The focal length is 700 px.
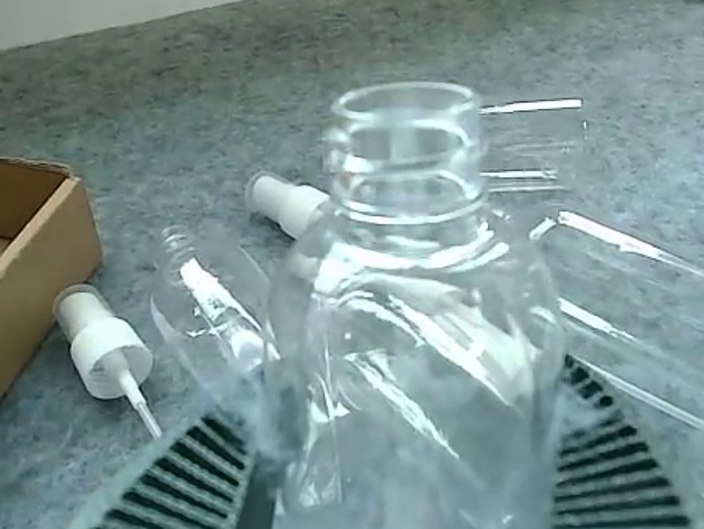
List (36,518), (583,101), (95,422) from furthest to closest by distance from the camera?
1. (583,101)
2. (95,422)
3. (36,518)

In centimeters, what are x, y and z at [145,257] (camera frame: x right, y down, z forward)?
(-8.5, -0.3, 28.6)

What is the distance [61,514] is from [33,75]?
0.887ft

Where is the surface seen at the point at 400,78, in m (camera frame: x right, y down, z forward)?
(0.026, -0.102, 0.386)

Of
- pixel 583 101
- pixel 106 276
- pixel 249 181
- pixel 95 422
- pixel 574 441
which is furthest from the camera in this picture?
pixel 583 101

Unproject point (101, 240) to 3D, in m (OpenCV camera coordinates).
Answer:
(-0.105, -0.010, 0.294)

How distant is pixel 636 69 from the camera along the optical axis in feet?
1.29

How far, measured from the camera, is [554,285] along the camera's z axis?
10.85 inches

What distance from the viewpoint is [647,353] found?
25.2cm

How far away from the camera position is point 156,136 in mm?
348

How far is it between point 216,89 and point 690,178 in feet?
0.79

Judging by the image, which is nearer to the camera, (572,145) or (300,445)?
(300,445)

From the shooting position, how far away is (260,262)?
0.935 ft

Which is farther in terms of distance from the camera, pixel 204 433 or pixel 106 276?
pixel 106 276

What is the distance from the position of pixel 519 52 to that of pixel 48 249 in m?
0.29

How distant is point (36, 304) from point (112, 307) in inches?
1.18

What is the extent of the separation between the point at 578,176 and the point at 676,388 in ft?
0.38

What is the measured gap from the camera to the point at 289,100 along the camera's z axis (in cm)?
37.1

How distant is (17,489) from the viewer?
0.21m

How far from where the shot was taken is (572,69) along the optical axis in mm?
393

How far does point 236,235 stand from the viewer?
0.972 ft

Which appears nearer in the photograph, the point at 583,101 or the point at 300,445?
the point at 300,445

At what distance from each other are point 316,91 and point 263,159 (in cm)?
6.5
